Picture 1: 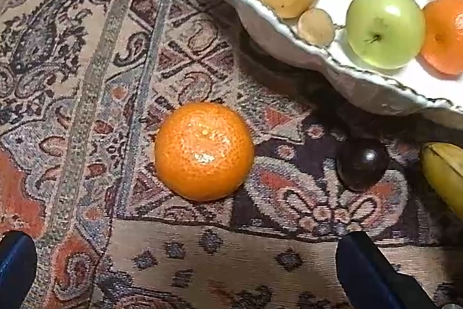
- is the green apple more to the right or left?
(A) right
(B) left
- A
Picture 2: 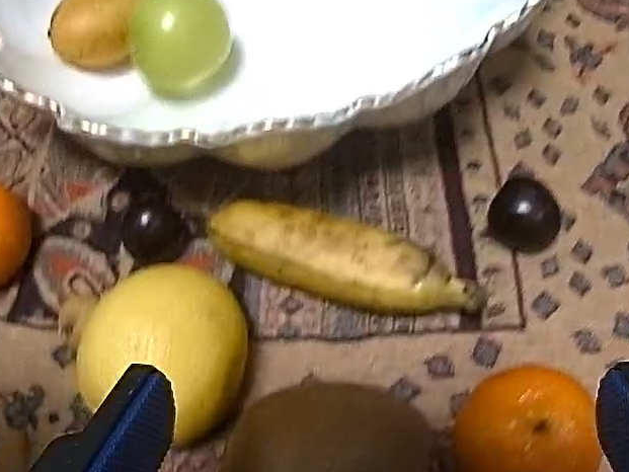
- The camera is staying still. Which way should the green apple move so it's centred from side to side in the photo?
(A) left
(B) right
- B
